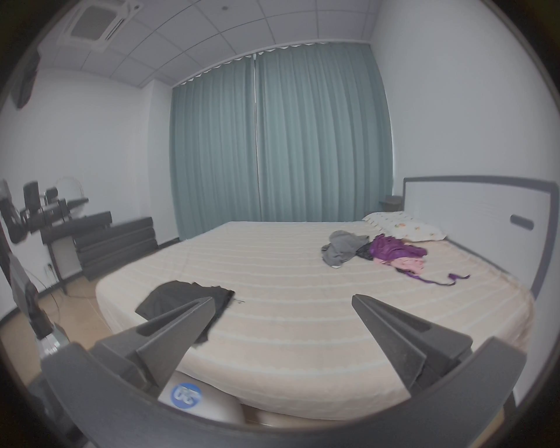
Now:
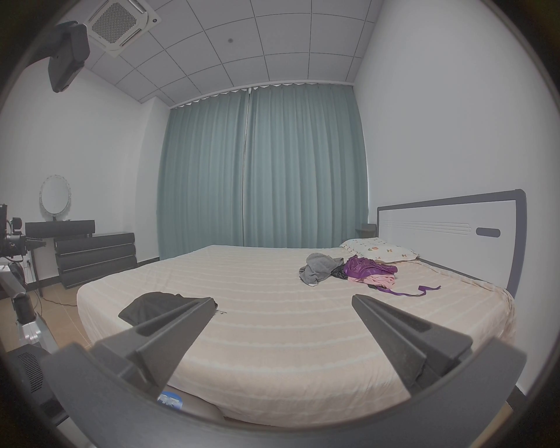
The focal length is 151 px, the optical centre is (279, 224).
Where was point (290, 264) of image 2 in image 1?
[312, 241]
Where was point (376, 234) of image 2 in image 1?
[402, 208]
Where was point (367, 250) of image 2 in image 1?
[394, 226]
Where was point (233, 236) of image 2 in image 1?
[251, 212]
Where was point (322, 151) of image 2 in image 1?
[341, 116]
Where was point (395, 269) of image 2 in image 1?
[424, 252]
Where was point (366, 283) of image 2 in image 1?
[393, 266]
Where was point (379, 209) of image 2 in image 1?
[405, 180]
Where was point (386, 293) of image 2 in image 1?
[415, 279]
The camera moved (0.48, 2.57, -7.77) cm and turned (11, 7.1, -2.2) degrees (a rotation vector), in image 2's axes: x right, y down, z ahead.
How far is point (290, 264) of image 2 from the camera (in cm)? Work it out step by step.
Match in image 1: (312, 241)
Lens distortion: small
Without the rotation = (312, 241) rotated by (-11, -7.1, 2.2) degrees = (292, 272)
Disparity in y = 272 − 264 = 8 px, too small to triangulate
Depth ≈ 103.8 cm
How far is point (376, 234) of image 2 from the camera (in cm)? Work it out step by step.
Match in image 1: (402, 208)
Lens distortion: too large to triangulate
Depth ≈ 154.4 cm
